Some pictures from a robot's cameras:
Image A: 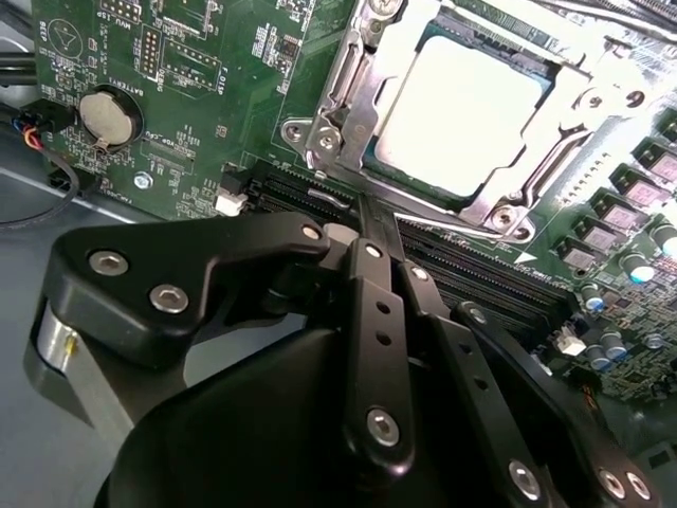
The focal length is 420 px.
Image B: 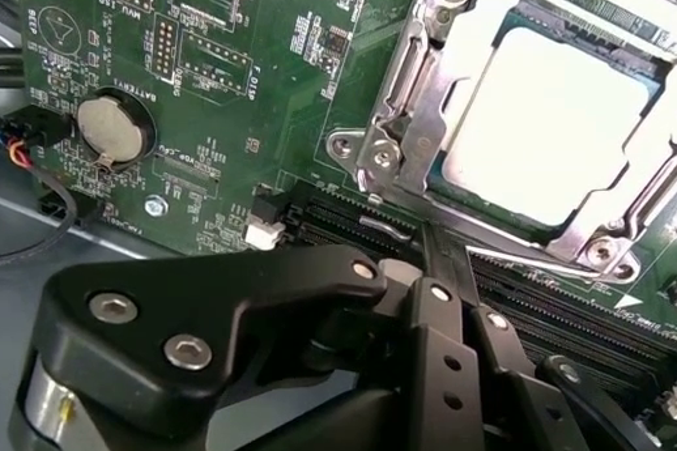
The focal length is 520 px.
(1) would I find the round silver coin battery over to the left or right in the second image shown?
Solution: left
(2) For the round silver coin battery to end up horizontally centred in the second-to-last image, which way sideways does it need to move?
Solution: right
